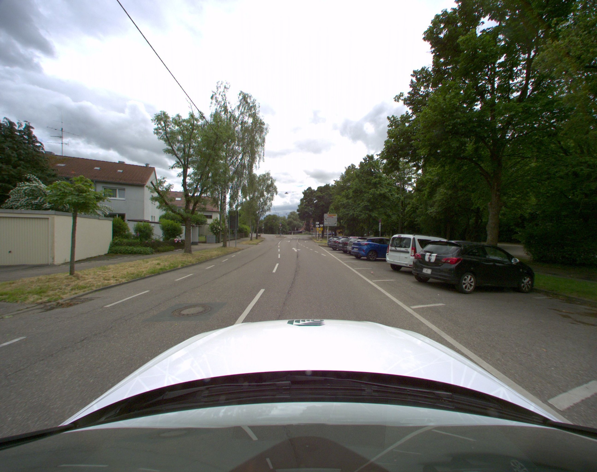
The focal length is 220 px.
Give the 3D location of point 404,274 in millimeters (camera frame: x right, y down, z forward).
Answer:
(4016, 1570, 8846)

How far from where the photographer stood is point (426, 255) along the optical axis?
7003mm

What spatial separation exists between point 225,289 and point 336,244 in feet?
52.9

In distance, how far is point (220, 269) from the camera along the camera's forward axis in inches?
429

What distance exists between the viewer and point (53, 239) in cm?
1033

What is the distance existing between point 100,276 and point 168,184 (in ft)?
24.5

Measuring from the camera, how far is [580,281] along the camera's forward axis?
780 cm

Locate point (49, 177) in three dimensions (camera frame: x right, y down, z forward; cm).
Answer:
(-2179, -486, 1926)

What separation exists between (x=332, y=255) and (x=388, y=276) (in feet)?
27.0

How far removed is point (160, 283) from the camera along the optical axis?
7.92 meters

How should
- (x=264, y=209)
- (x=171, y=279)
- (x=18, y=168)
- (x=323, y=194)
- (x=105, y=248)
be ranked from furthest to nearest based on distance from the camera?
(x=323, y=194)
(x=264, y=209)
(x=18, y=168)
(x=105, y=248)
(x=171, y=279)

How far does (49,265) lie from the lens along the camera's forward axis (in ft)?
33.2

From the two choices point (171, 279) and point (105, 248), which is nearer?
point (171, 279)

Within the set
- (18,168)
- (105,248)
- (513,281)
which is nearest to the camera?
(513,281)

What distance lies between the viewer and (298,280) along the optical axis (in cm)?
765

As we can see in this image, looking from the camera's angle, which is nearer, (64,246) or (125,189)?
(64,246)

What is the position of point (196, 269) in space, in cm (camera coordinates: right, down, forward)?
(-524, 170, 1100)

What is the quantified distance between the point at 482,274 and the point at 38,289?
40.5 ft

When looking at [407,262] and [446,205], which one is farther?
[446,205]

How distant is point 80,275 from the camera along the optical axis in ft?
24.2

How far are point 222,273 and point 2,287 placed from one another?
587 centimetres

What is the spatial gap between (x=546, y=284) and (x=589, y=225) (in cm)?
899

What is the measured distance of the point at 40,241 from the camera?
10234 mm
